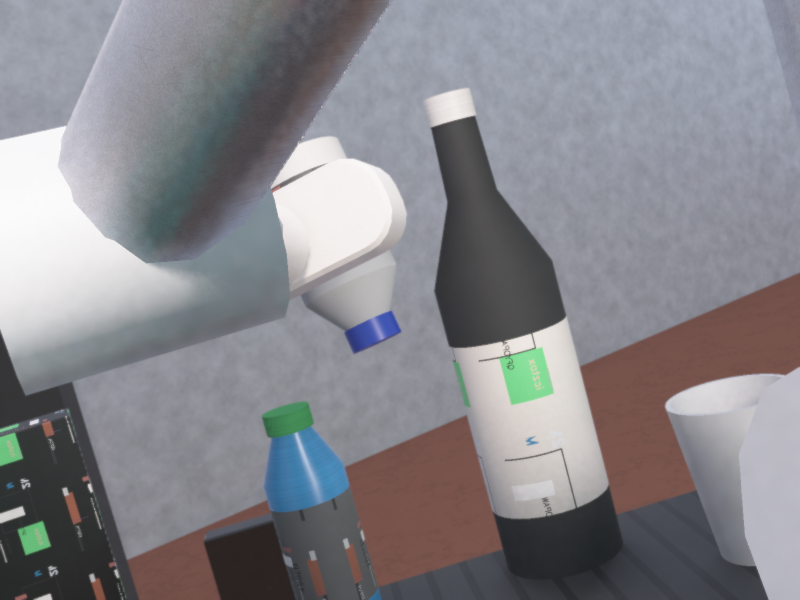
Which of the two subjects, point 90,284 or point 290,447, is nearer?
point 90,284

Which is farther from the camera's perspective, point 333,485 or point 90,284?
point 333,485

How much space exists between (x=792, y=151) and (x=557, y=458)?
15.221 ft

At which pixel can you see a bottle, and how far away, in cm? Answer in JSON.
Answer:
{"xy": [516, 366], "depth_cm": 59.2}

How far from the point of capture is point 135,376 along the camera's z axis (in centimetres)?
308.8

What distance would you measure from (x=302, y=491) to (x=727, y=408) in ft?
0.85

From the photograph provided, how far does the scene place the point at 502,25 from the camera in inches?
154.00

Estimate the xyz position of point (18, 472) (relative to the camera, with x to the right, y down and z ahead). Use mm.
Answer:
(-216, 98, 566)

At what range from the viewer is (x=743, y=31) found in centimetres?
465.6

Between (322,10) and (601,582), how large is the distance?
1.432 ft

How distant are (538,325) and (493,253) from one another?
51mm

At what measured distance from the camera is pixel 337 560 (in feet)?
1.98

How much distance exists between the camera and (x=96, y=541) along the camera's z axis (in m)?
0.58

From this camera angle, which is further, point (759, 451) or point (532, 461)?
point (532, 461)

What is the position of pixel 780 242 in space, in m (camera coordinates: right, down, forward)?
(1.802, -0.272, 4.719)

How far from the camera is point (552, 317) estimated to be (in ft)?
1.97

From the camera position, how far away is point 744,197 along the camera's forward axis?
460.2 cm

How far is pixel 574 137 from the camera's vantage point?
4.08m
